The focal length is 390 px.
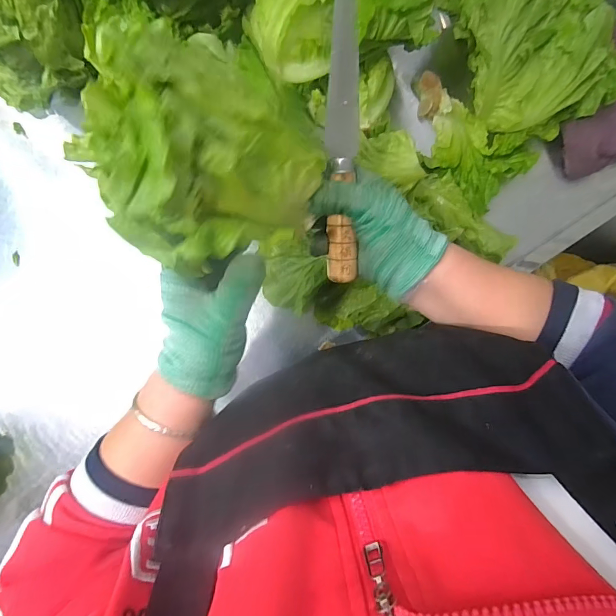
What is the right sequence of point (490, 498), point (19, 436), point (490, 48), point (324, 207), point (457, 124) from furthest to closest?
point (19, 436), point (457, 124), point (490, 48), point (324, 207), point (490, 498)

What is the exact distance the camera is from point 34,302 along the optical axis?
1.601ft

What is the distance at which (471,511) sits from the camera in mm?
177

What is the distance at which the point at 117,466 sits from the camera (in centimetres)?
28.3

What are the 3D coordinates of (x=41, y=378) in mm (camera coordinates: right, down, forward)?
(-311, 84, 487)

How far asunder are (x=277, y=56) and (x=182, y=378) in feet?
0.900

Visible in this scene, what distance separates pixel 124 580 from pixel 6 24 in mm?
483

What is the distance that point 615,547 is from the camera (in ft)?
0.498

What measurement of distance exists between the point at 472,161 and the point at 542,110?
8.4 cm

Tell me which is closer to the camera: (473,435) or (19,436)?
(473,435)

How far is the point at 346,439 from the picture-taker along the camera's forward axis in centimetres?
22.0

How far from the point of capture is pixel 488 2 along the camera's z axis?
1.195 feet

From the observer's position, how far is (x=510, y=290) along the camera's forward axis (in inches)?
10.98

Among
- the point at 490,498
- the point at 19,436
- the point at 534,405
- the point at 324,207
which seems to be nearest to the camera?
the point at 490,498

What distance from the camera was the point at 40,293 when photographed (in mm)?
487

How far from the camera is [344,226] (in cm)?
30.3

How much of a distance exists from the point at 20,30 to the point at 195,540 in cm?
46.9

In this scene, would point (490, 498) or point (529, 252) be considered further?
point (529, 252)

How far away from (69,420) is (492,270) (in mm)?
494

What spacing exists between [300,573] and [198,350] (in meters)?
0.140

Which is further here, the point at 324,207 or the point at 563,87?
the point at 563,87

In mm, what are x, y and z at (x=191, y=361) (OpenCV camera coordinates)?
(-75, 35, 265)

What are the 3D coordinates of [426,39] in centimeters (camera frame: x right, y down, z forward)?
(11.0, -24.4, 34.4)
